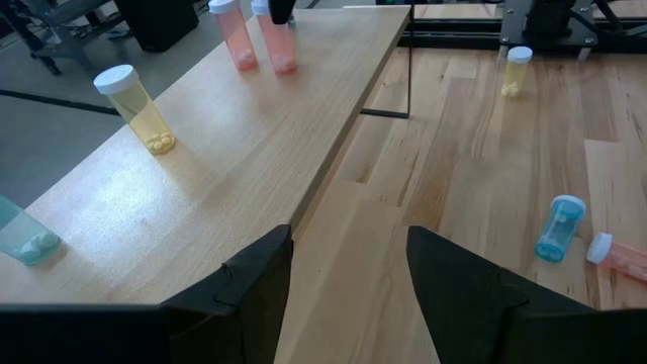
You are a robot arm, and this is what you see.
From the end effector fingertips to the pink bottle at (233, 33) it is 26.5 cm.
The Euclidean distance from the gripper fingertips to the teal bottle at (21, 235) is 20.2 cm.
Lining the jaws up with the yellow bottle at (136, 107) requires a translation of 14.2 cm to the left and 2.8 cm up.
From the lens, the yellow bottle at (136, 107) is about 22.7 cm away.
